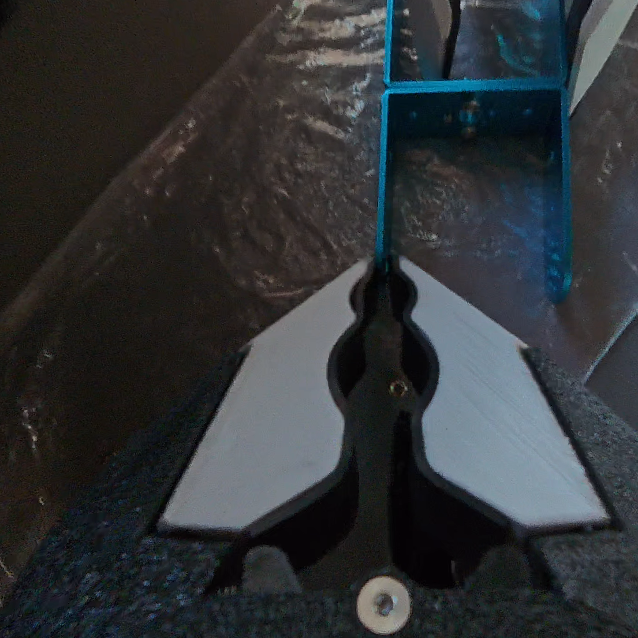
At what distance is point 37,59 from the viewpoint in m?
0.212

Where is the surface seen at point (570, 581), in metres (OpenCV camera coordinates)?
(0.031, 0.032, 0.054)

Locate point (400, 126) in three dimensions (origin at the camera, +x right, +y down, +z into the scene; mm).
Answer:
(30, -67, 157)

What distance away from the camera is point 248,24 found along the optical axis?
7.50 inches

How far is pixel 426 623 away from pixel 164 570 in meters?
0.033

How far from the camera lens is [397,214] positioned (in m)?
0.161

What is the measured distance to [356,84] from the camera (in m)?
0.174

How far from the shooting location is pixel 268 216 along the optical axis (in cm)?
17.3

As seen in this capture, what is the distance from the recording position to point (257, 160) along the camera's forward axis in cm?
17.8

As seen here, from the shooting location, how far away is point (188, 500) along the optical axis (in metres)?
0.071

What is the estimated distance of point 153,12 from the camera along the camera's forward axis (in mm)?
203

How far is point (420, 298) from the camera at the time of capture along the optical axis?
4.28 inches

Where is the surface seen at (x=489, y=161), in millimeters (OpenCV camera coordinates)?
(61, -56, 155)
